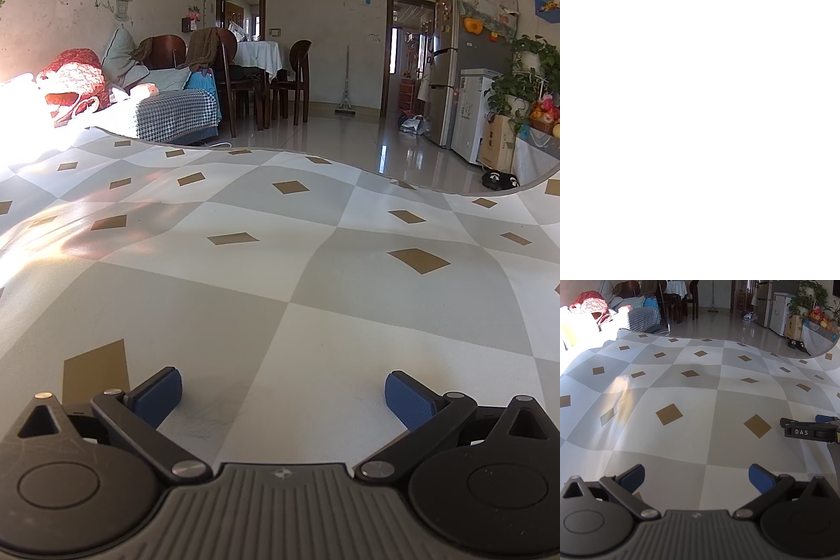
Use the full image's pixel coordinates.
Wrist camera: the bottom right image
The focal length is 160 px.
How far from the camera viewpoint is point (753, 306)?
2.80 meters

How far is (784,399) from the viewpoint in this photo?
347 millimetres

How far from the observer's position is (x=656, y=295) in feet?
5.24

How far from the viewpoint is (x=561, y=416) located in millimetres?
303

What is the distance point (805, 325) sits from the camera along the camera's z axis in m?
1.46

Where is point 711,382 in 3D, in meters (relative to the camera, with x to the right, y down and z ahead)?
(0.030, -0.096, 0.404)

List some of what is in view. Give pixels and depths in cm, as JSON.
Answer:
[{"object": "sofa", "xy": [644, 319], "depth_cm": 138.0}]

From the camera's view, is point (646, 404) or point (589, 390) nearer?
point (646, 404)

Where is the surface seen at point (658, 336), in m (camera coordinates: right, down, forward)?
(-0.216, -0.445, 0.753)

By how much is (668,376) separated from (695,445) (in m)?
0.26

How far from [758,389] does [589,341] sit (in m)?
0.73

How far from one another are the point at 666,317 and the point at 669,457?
2285 mm

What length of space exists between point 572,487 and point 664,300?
2429 mm

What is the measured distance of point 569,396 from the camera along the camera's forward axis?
1.143ft

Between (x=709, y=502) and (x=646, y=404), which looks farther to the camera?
(x=646, y=404)

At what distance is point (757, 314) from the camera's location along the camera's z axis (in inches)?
105.94

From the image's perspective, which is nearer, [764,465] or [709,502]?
[709,502]

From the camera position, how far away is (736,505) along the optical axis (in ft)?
0.61
